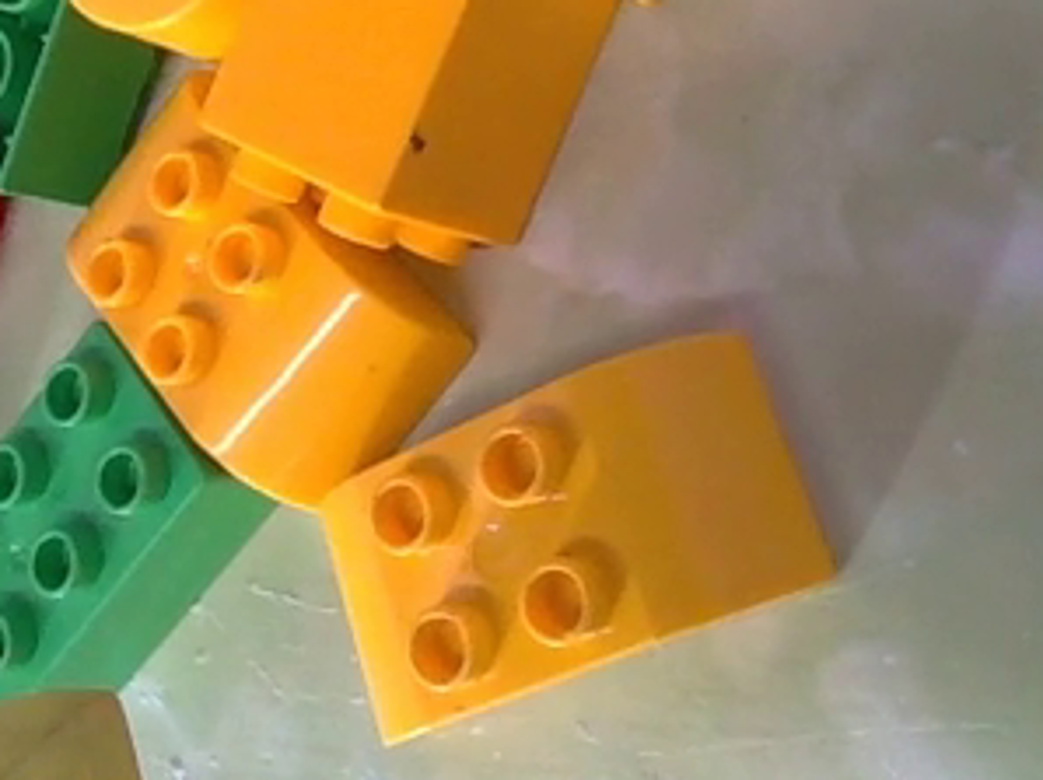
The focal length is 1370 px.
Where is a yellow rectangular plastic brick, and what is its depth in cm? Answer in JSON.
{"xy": [621, 508], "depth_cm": 15.3}
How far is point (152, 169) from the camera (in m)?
0.191
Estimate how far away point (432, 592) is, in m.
0.161
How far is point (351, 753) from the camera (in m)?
0.185
